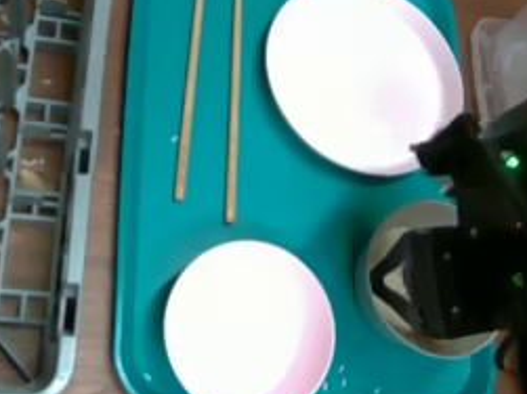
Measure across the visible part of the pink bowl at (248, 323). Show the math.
Physical size ≈ 11.9 cm
Edges: (188, 391), (310, 270)
Size in pixels = sqrt((310 - 188)^2 + (391 - 270)^2) = 172 px
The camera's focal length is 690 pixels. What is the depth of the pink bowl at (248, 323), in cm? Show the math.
Depth = focal length * physical size / size in pixels = 690 * 11.9 / 172 = 47.7 cm
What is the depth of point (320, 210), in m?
0.554
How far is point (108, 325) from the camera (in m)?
0.483
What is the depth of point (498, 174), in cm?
35.7
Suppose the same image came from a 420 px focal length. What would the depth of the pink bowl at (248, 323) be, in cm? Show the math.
Depth = focal length * physical size / size in pixels = 420 * 11.9 / 172 = 29.1 cm
